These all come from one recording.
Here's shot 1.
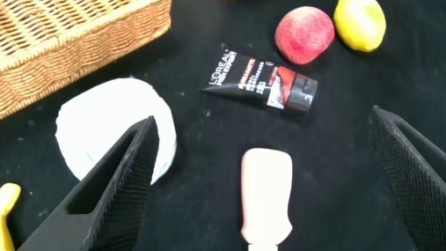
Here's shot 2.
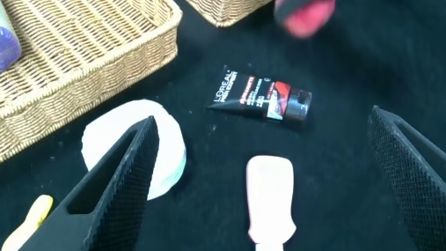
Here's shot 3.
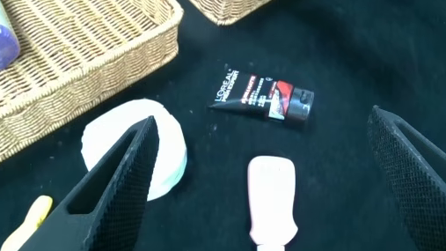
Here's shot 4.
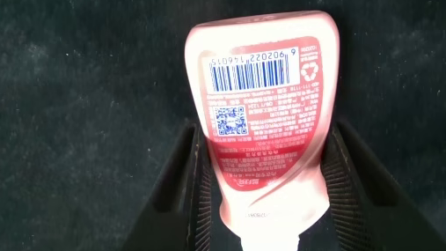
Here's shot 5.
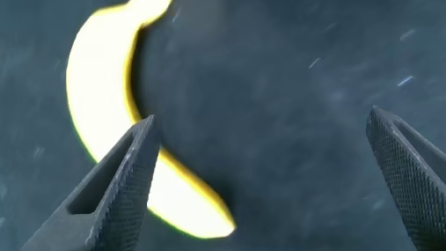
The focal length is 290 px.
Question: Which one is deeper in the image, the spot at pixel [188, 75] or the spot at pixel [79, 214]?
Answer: spot at pixel [188, 75]

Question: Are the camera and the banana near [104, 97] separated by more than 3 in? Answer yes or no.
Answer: yes

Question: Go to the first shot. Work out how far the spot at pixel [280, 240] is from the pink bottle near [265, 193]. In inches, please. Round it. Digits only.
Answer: 2

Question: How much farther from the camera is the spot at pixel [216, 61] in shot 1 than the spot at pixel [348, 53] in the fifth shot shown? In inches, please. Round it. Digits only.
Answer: 6

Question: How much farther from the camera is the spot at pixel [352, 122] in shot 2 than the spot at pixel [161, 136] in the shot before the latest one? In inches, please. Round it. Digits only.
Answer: 11

